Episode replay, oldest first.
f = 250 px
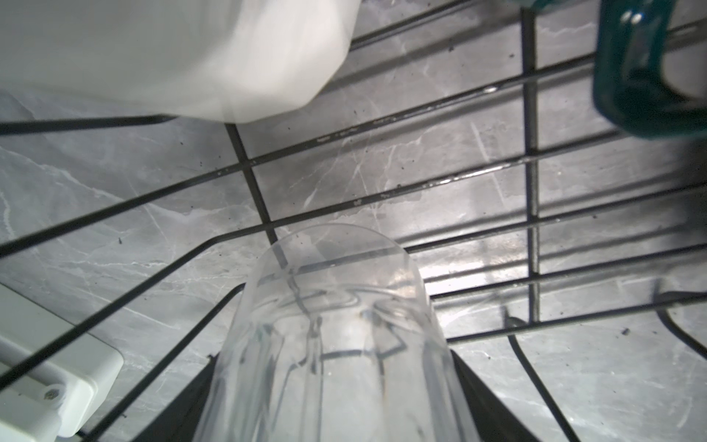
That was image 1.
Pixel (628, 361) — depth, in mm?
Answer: Somewhere near 146mm.
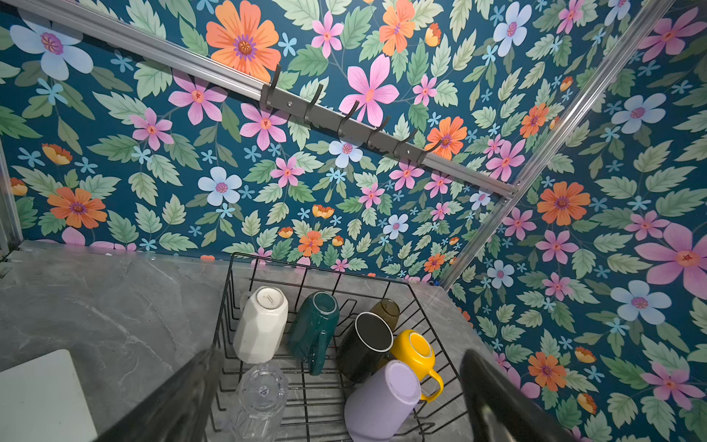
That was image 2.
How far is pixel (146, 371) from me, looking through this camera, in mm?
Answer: Pixel (146, 371) sits about 388mm away.
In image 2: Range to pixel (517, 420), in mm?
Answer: The depth is 65mm.
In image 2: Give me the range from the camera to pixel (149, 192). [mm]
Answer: I'd estimate 515mm.
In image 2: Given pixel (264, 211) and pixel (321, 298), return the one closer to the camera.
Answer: Pixel (321, 298), by the look of it.
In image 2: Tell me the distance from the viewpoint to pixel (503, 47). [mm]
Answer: About 557mm.
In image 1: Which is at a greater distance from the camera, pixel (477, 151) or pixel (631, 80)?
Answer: Pixel (477, 151).
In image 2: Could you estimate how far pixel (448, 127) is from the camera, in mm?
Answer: Roughly 633mm.
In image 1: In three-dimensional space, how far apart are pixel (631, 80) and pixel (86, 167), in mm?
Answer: About 217mm.
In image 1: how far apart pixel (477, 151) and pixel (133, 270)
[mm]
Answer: My estimate is 199mm.
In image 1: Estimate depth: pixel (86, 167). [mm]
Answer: It's roughly 130mm from the lens.
